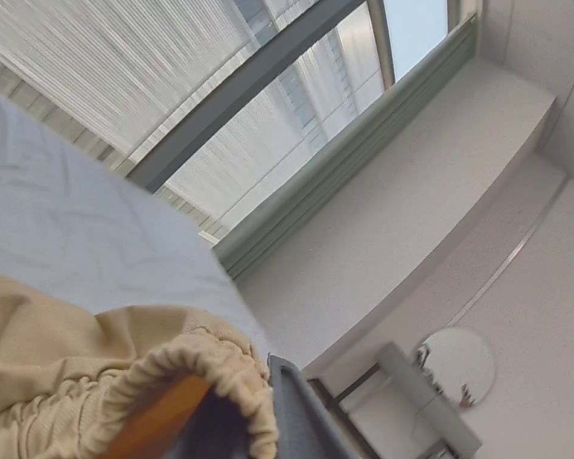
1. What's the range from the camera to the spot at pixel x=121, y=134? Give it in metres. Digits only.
1.23
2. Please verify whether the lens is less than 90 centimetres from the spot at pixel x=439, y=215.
no
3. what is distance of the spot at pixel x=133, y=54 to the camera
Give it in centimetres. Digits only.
103
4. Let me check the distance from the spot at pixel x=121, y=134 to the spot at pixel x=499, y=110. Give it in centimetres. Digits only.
257
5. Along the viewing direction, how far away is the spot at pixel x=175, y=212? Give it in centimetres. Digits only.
150
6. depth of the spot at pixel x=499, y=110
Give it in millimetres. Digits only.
2061
